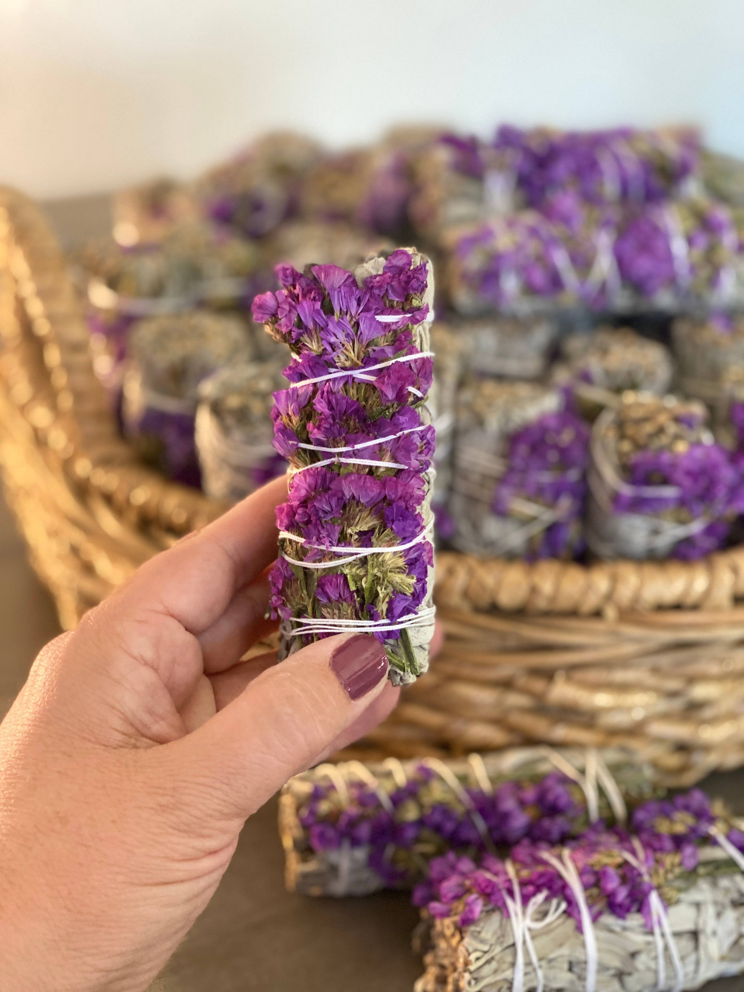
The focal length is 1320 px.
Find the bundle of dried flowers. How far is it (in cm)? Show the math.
Location: (357, 454)
Edge pixels: (354, 270), (393, 680)
Apparent size = √((393 - 354)² + (680 - 270)²) = 412 px
Actual size ≈ 10.2 cm
Distance = focal length × actual size / apparent size = 1320 × 10.2 / 412 = 32.7 cm
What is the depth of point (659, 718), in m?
0.477
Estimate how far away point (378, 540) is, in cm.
32.7
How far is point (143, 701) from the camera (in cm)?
33.8
